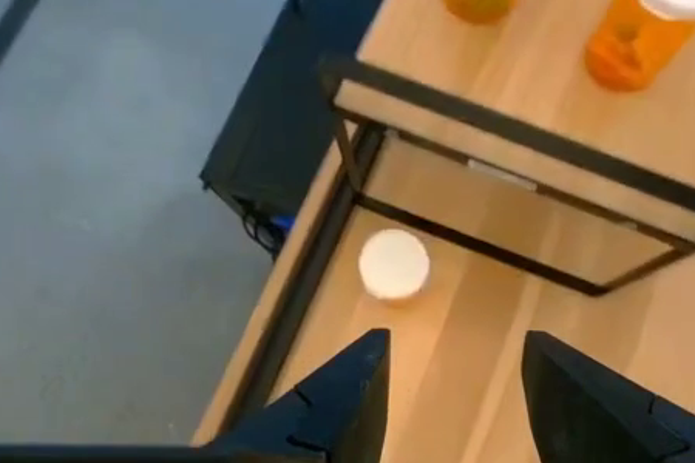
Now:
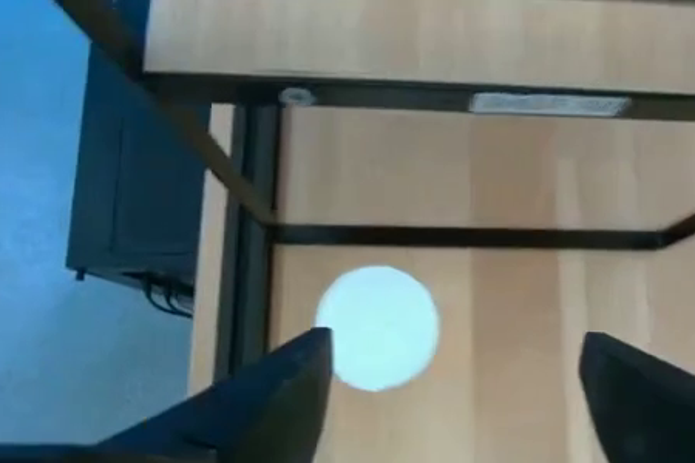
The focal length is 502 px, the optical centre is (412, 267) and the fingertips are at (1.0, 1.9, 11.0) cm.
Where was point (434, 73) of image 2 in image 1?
[455, 147]
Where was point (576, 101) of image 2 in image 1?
[514, 177]
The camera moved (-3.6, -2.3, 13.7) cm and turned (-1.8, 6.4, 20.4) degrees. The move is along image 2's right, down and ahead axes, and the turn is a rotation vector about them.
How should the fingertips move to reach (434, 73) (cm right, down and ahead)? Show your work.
Same point in image 1: (455, 147)
Lens distortion: small
Without the rotation = (455, 147) rotated by (1.8, -6.4, -20.4) degrees = (352, 133)
Disparity in x = 352 - 434 = -82 px
Pixels from centre = 352 - 412 = -60 px
Depth = (focal length × move right - pixels from centre × move ahead) / disparity = (502 × (-3.6) - (-60) × 13.7) / (-82) = (-1807.2 - (-822)) / (-82) = -985.2 / (-82) = 12.0 cm
Right of the camera = (x - centre x) × depth / focal length = (434 - 412) × 12.0 / 502 = 0.5 cm
Down from the camera = (y - centre y) × depth / focal length = (73 - 267) × 12.0 / 502 = -4.6 cm
Offset = (right, down, depth) - fingertips = (0.5, -4.6, 12.0) - (1.0, 1.9, 11.0) = (-0.5, -6.5, 1.0) cm
Is that point where the fingertips would close? no
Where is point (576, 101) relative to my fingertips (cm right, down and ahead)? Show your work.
Same point in image 1: (514, 177)
Lens distortion: small
Without the rotation = (514, 177) rotated by (1.8, -6.4, -20.4) degrees = (418, 142)
Disparity in x = 418 - 576 = -158 px
Pixels from centre = 418 - 412 = 6 px
Depth = (focal length × move right - pixels from centre × move ahead) / disparity = (502 × (-3.6) - 6 × 13.7) / (-158) = (-1807.2 - 82.2) / (-158) = -1889.4 / (-158) = 12.0 cm
Right of the camera = (x - centre x) × depth / focal length = (576 - 412) × 12.0 / 502 = 3.9 cm
Down from the camera = (y - centre y) × depth / focal length = (101 - 267) × 12.0 / 502 = -4.0 cm
Offset = (right, down, depth) - fingertips = (3.9, -4.0, 12.0) - (1.0, 1.9, 11.0) = (2.9, -5.9, 1.0) cm
Is that point where the fingertips would close? no
